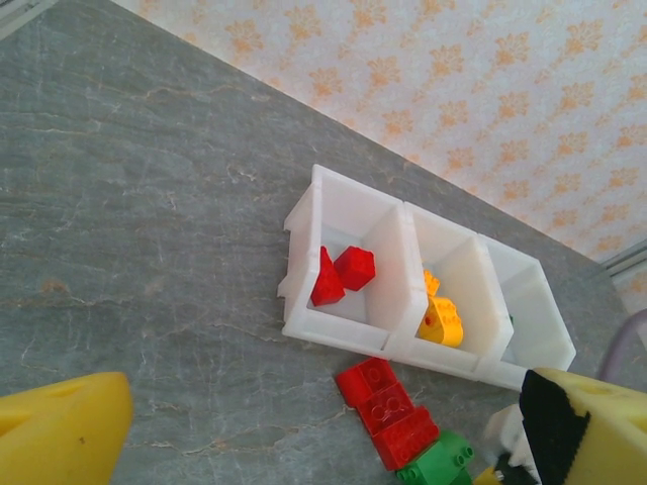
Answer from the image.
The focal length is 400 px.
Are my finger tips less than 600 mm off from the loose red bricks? yes
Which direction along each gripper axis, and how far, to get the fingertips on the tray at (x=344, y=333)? 20 mm to the right, then 169 mm down, then 233 mm forward
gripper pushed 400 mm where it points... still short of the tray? no
